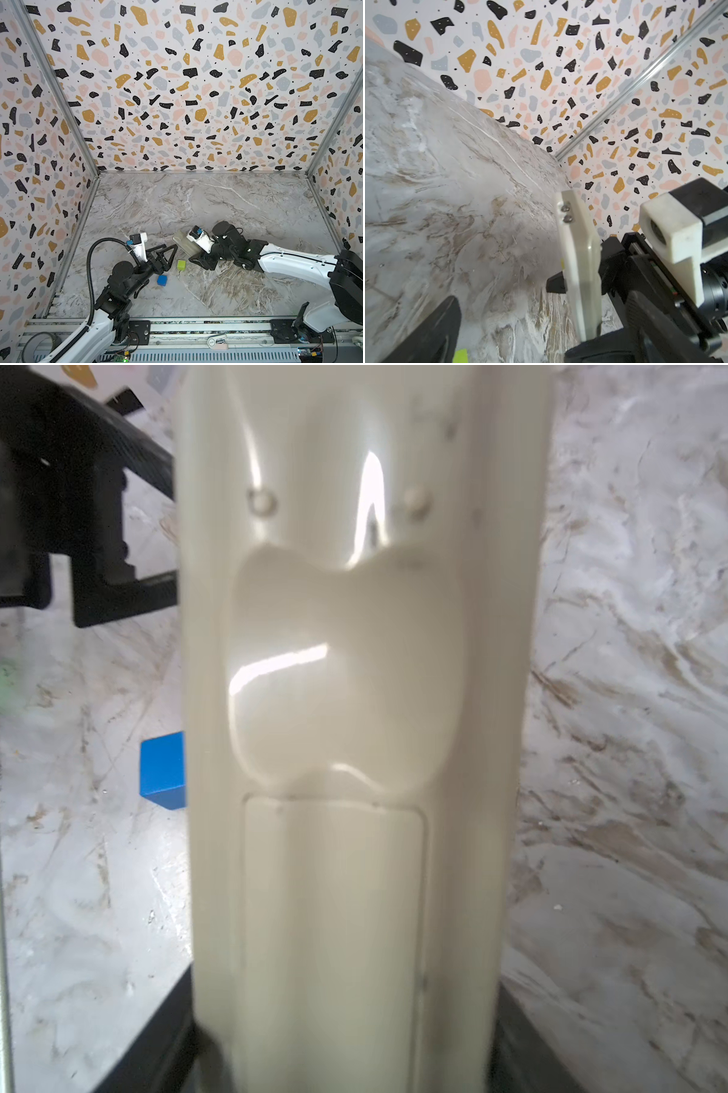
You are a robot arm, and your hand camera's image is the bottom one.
**Question:** how far away is the surface at column 102, row 768 from the surface at column 147, row 467
A rough figure will do.
**Answer:** roughly 18 cm

**Question:** What's the depth of the surface at column 656, row 414 in this frame? A rough figure will do.
**Answer:** It's roughly 32 cm from the lens.

**Question:** Depth to the surface at column 511, row 932, please. A rough figure will do.
**Answer:** Around 20 cm.

**Question:** Which is closer to the camera if you compare the surface at column 612, row 1044 and the surface at column 102, row 768?
**Answer:** The surface at column 612, row 1044 sits closer.

